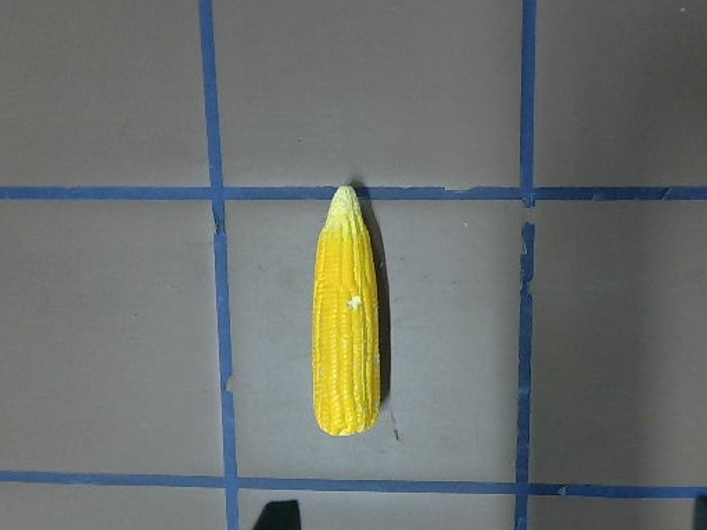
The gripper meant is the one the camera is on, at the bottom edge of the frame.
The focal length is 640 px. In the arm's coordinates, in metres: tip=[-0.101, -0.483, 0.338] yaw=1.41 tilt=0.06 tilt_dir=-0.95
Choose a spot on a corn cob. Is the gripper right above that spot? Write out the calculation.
Corn cob: at (345, 314)
Spot straight below the gripper: (477, 290)
Gap right in the picture ≈ -0.097 m
Gap up in the picture ≈ -0.012 m
Picture right, in the arm's axes = (cos(yaw), sin(yaw)) = (cos(1.41), sin(1.41)) = (0.160, 0.987)
Picture up, in the arm's axes = (-sin(yaw), cos(yaw)) = (-0.987, 0.160)
Move = gap right · picture right + gap up · picture up = -0.097 · (0.160, 0.987) + (-0.012) · (-0.987, 0.160) = (-0.004, -0.098) m
New position = tip + move = (-0.101, -0.483) + (-0.004, -0.098) = (-0.105, -0.581) m
Distance to move = √((-0.004)² + (-0.098)²) = 0.098 m
Lined up (within 0.02 m)? 0.098 ≥ 0.02, so no
